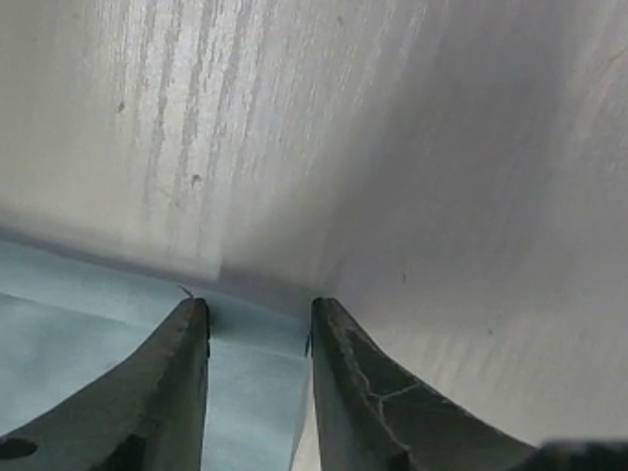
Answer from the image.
1. How far back from the lens is point x=376, y=315 (inches)?
5.9
2. Of the two, point x=10, y=164 and point x=91, y=460, which one is farther back?
point x=10, y=164
3. Of point x=461, y=402 and point x=463, y=422, is the latter farther from the camera? Write 1 for yes and 0 for no.
0
4. Estimate how far from the lens point x=41, y=105 is. Answer in inches.
5.7
5. Tell me the distance between the camera and point x=166, y=219. Answer in inches.
5.9
6. Can you estimate how far point x=10, y=164 is from point x=91, y=460 (inches)?
4.0
